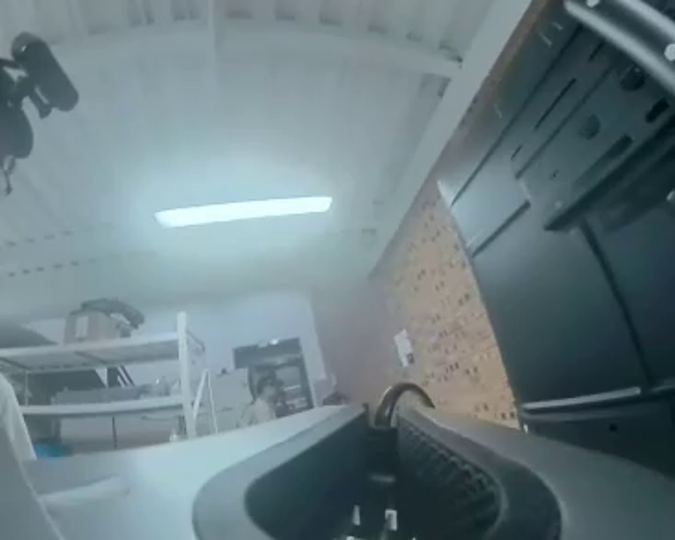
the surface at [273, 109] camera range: 160.9 centimetres
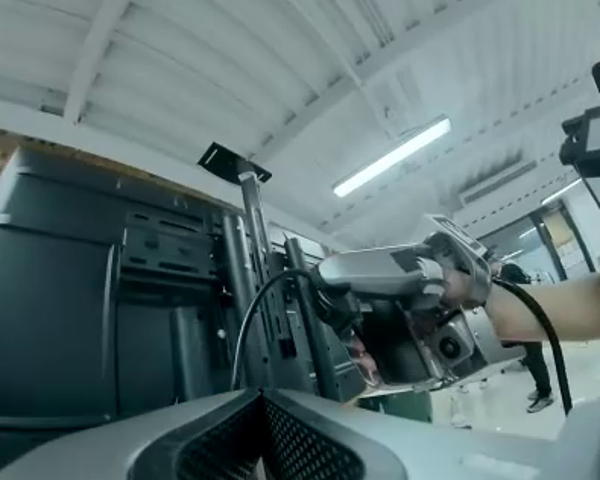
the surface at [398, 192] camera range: 288.1 centimetres
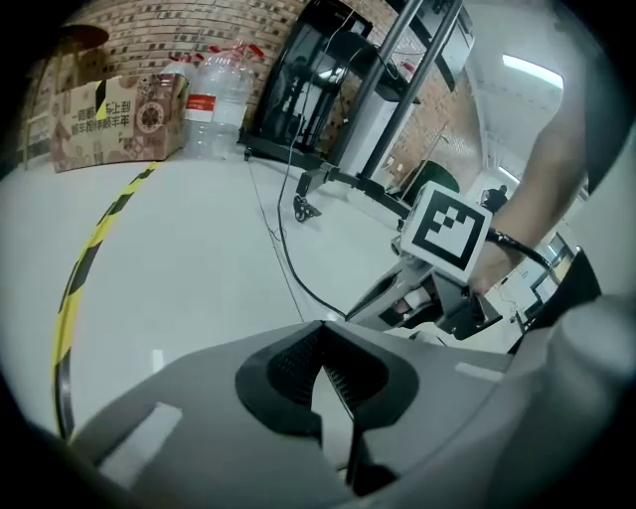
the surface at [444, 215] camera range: 10.0 centimetres
